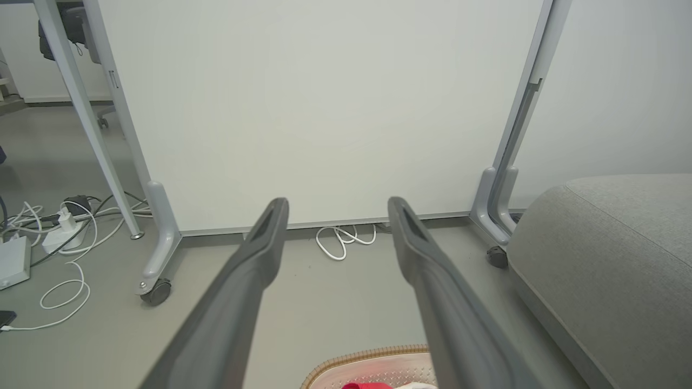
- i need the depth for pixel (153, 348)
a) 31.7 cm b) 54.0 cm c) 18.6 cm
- b) 54.0 cm
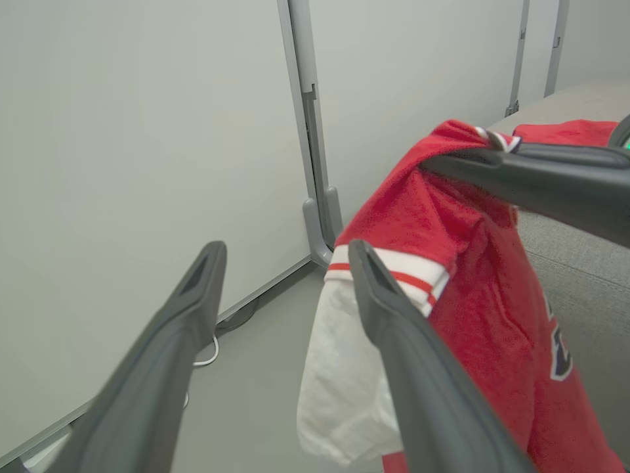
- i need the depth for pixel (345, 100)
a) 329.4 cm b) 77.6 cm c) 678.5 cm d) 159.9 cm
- b) 77.6 cm
